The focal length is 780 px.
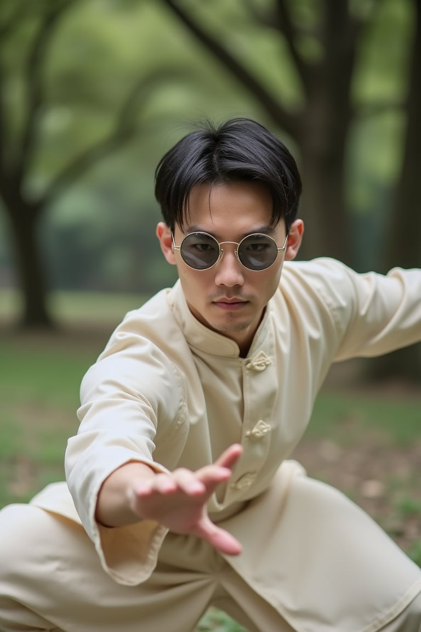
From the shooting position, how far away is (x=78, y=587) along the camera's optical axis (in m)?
2.54

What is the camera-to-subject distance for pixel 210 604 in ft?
9.45

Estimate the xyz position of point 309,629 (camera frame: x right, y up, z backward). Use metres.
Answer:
(0.34, -1.08, -2.68)

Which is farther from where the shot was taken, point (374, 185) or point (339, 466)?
point (374, 185)

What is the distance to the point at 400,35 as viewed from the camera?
38.6 ft

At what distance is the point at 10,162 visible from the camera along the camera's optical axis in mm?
16469

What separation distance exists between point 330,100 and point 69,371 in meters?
5.00

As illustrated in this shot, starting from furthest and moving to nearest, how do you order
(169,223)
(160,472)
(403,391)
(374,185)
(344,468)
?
(374,185)
(403,391)
(344,468)
(169,223)
(160,472)

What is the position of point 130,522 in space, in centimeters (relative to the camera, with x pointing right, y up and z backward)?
(-19, -49, -187)

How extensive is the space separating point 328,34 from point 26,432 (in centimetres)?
576

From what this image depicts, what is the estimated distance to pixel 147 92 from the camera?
53.7ft

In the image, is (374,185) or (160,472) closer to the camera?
(160,472)

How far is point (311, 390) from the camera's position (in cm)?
294

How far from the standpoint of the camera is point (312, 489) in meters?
3.05

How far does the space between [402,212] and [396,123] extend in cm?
816

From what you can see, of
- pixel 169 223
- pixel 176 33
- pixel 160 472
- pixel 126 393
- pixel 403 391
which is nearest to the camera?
pixel 160 472

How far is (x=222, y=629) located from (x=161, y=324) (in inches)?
60.6

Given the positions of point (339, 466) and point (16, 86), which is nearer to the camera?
point (339, 466)

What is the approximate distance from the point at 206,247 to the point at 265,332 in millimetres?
452

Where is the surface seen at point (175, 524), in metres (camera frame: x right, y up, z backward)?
(-0.08, -0.47, -1.77)

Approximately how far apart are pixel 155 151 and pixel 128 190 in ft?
35.0

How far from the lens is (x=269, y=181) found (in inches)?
99.1

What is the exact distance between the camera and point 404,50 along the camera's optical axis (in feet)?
40.2
